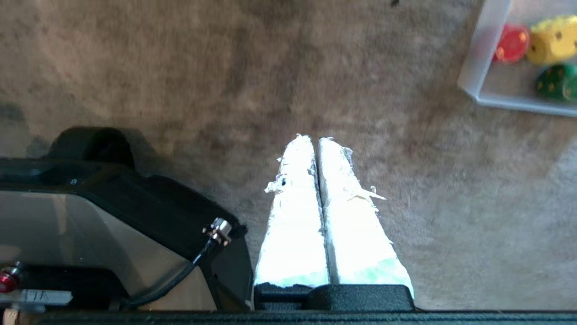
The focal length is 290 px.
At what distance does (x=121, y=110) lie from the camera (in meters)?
0.498

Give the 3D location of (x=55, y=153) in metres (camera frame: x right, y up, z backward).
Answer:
(-0.347, 0.016, -0.426)

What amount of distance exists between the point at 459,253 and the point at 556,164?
23.8cm

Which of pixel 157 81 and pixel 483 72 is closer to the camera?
pixel 483 72

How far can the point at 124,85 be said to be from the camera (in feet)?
1.579

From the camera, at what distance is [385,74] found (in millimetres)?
460

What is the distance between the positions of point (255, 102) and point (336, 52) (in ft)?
0.500

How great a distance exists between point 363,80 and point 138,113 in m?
0.385

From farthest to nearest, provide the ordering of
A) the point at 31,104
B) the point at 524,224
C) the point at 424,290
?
the point at 424,290, the point at 524,224, the point at 31,104

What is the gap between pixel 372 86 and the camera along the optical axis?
1.536 feet

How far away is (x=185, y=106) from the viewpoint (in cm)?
49.1

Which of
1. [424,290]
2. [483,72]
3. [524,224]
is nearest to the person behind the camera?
[483,72]

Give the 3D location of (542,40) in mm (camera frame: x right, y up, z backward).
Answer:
(350, 171, -397)

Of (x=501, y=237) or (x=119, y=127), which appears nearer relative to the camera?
(x=119, y=127)

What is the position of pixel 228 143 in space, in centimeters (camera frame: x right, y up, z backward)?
(-10.8, 3.7, -51.5)

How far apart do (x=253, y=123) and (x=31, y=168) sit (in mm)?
315

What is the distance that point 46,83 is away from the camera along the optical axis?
484 millimetres

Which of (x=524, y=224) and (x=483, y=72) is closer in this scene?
(x=483, y=72)

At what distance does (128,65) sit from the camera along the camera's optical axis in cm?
46.8

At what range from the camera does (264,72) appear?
0.466 m

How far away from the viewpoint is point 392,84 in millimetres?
466

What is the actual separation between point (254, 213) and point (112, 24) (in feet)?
1.295

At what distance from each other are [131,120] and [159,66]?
11.3 centimetres
